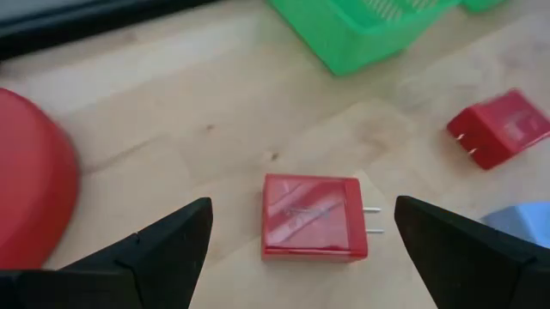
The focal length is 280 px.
Prompt: the point at column 173, row 27 vs the point at column 143, row 285, which is further away
Response: The point at column 173, row 27 is the farther one.

Prompt: How far back from the lens is the point at column 271, row 75?
Response: Somewhere near 224 millimetres.

Prompt: I'd like to know which is nearer the camera: the point at column 429, row 166 or the point at column 223, row 198.
Response: Pretty sure it's the point at column 223, row 198.

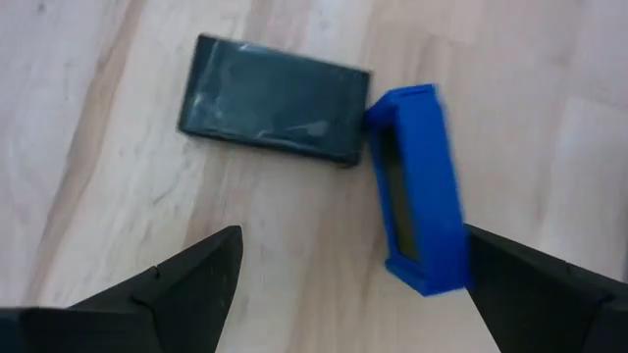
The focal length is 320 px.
Prompt: the point at column 351, row 134 vs the point at column 596, row 140, which is further away
Response: The point at column 596, row 140 is the farther one.

Prompt: How far back from the lens is the point at column 235, row 146?
Response: Somewhere near 116 millimetres.

Prompt: I'd like to know which is nearer the camera: the point at column 342, row 24 or the point at column 282, row 141.
Response: Pretty sure it's the point at column 282, row 141.

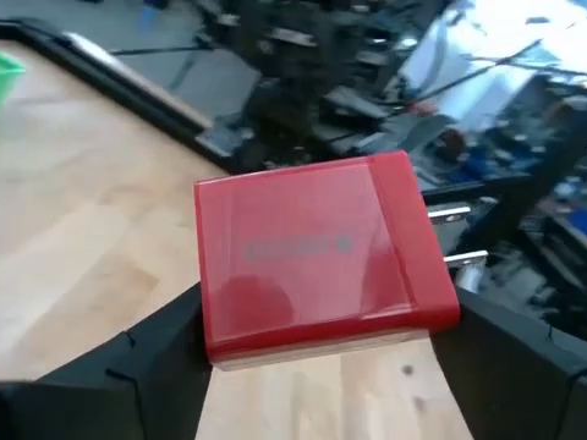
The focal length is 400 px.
Prompt: the point at column 225, row 170 vs the point at column 192, row 180, which is further away
Response: The point at column 225, row 170 is the farther one.

Prompt: How far back from the lens is the point at column 268, row 225?
Response: Somewhere near 87 millimetres.

Prompt: I'd like to know which is nearer the camera: the point at column 322, row 329 or the point at column 119, row 408.
Response: Pretty sure it's the point at column 119, row 408.

